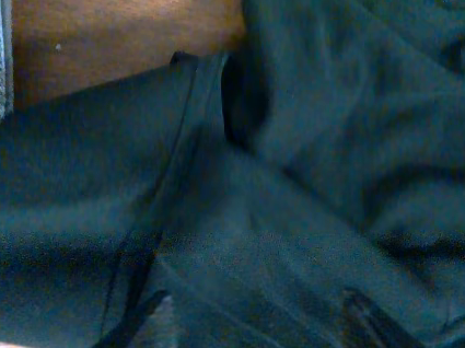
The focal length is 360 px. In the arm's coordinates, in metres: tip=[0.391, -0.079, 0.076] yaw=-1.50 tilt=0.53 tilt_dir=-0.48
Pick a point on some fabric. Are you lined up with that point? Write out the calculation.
Fabric: at (367, 155)
Going straight down, the gripper lands at: (214, 254)
Offset right in the image ≈ 0.089 m
Offset up in the image ≈ 0.049 m
Image right, in the arm's axes = (cos(yaw), sin(yaw)) = (cos(-1.50), sin(-1.50)) = (0.071, -0.997)
Image up, in the arm's axes = (-sin(yaw), cos(yaw)) = (0.997, 0.071)
Move = offset right * image right + offset up * image up = 0.089 * (0.071, -0.997) + 0.049 * (0.997, 0.071) = (0.055, -0.085) m
New position = tip + move = (0.391, -0.079) + (0.055, -0.085) = (0.446, -0.164) m
Distance to move = sqrt(0.055^2 + (-0.085)^2) = 0.101 m
Lined up (within 0.02 m)? 0.101 >= 0.02, so no
